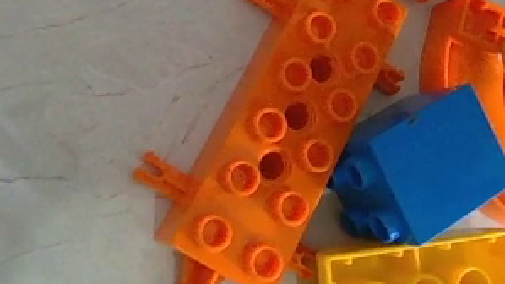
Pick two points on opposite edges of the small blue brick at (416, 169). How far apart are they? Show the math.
Actual span ~ 4.7 cm
Opposite edges: (344, 204), (494, 132)
Apparent span = sqrt((494 - 344)**2 + (204 - 132)**2) = 166 px
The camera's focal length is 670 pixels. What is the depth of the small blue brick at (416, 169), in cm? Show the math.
Depth = focal length * actual span / apparent span = 670 * 4.7 / 166 = 19.0 cm
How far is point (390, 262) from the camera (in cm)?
18.4
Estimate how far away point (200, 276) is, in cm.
17.5
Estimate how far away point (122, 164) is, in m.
0.18
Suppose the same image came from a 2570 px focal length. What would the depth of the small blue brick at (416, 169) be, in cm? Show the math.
Depth = focal length * actual span / apparent span = 2570 * 4.7 / 166 = 72.8 cm
